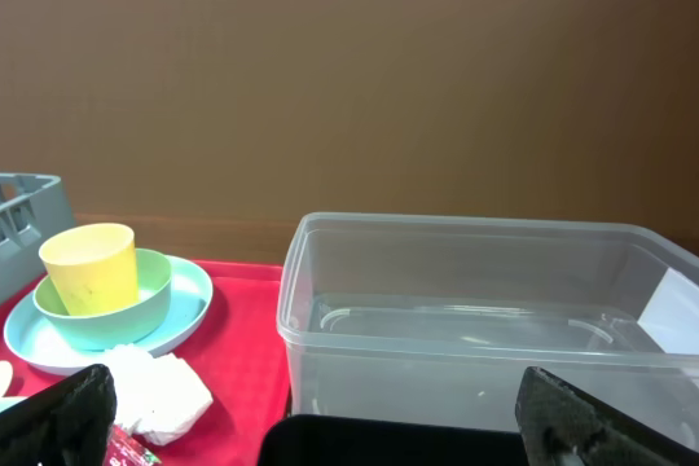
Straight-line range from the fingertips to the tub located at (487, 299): 36.5 cm.
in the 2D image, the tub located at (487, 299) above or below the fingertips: Above.
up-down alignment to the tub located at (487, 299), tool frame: 16.3 cm down.
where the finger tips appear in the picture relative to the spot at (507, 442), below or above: Above.
